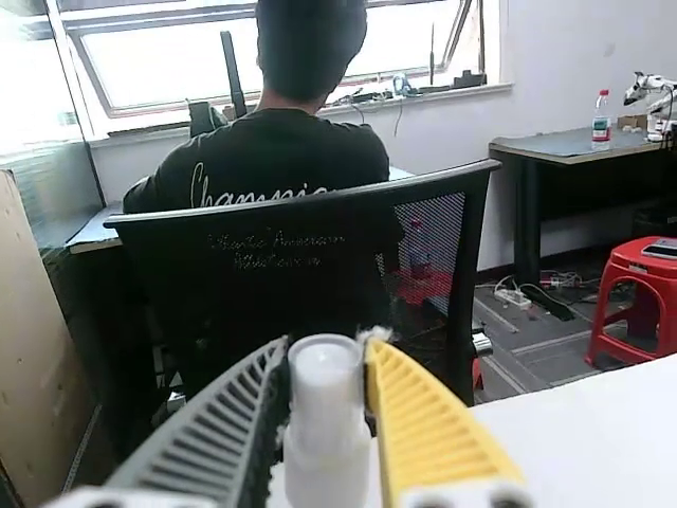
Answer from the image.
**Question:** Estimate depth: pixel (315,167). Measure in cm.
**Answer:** 75.5 cm

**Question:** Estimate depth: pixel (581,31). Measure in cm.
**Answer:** 215.5 cm

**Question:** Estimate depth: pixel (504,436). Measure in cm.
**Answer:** 45.9 cm

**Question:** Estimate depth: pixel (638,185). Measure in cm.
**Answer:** 229.5 cm

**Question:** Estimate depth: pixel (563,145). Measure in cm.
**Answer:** 193.4 cm

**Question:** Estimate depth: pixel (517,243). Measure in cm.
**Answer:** 225.5 cm

